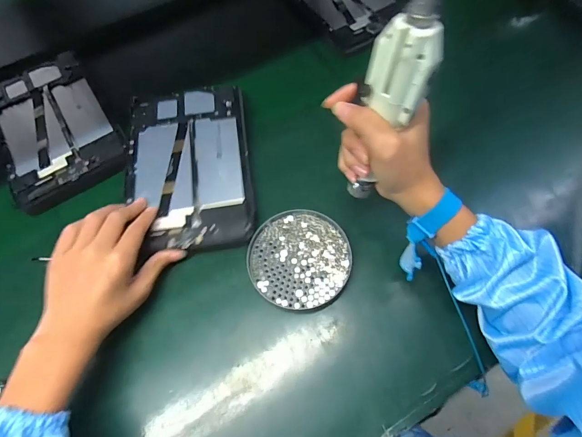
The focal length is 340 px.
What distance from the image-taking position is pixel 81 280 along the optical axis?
0.333 m

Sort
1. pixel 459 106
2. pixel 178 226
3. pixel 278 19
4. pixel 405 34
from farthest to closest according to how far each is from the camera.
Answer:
pixel 459 106
pixel 278 19
pixel 178 226
pixel 405 34

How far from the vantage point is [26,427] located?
0.893ft

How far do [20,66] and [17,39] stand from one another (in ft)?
1.058

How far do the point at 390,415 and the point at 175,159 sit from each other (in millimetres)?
376

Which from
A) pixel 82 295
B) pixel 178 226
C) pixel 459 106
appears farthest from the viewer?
pixel 459 106

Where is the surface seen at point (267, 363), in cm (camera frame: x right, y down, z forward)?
(-2.4, 14.9, 35.6)

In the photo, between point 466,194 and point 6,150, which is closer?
point 6,150

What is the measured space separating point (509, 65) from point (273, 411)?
2.150 ft

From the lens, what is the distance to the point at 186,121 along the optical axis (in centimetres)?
47.0

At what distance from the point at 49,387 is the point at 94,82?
1.429 feet

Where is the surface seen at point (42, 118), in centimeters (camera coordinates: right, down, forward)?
(-35.7, -14.3, 50.5)

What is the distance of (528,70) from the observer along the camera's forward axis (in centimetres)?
56.0

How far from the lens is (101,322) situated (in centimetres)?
32.9

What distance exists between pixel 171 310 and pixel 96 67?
430mm

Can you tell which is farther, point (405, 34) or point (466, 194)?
point (466, 194)

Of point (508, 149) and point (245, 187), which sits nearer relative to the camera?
point (245, 187)

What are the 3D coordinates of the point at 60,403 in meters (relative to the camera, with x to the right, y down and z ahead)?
(-0.194, 0.156, 0.296)

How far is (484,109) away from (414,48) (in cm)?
52.4

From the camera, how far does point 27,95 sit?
0.524m

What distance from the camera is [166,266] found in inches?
15.40

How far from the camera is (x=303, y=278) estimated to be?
0.380 metres

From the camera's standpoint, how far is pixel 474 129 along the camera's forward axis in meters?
0.676
